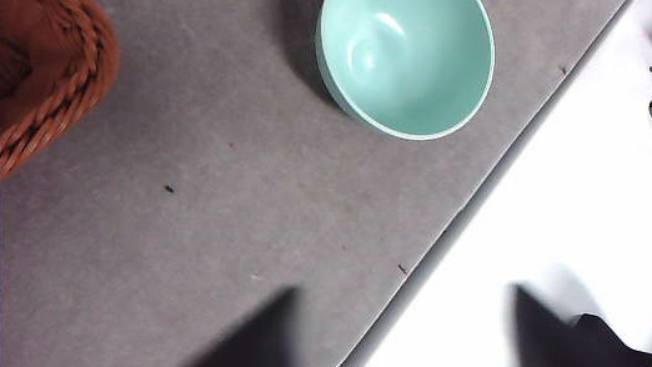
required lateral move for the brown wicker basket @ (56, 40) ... left
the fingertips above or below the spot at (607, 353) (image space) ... above
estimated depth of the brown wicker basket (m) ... 0.26
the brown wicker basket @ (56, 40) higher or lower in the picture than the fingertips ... higher
